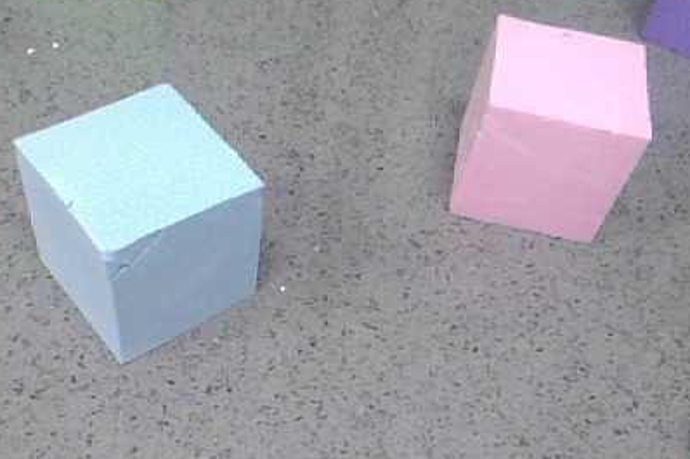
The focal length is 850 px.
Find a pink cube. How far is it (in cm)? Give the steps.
Pixel: (559, 127)
Edges: (535, 230), (577, 31)
Span in the image = √((577 − 535)² + (230 − 31)²) = 203 px
True span ≈ 8.1 cm
Depth = focal length × true span / span in the image = 850 × 8.1 / 203 = 33.9 cm
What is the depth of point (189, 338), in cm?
31.6
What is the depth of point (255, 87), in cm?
40.2
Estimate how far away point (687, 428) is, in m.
0.318
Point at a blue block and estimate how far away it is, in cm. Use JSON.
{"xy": [146, 208], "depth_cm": 26.9}
